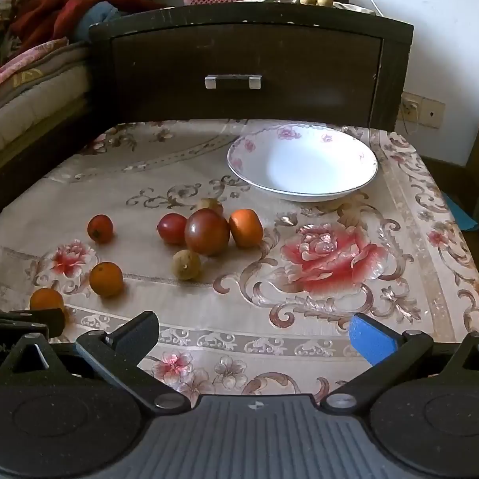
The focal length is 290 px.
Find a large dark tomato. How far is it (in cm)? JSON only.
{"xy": [206, 232], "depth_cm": 25.0}
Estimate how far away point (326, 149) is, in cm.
39.2
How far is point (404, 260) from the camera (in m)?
0.26
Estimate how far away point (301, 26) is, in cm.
34.9
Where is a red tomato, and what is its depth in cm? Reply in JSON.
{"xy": [172, 227], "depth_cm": 27.2}
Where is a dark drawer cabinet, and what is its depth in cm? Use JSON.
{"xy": [248, 52], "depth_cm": 39.0}
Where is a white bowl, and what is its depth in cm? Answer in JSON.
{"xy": [363, 155], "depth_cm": 35.3}
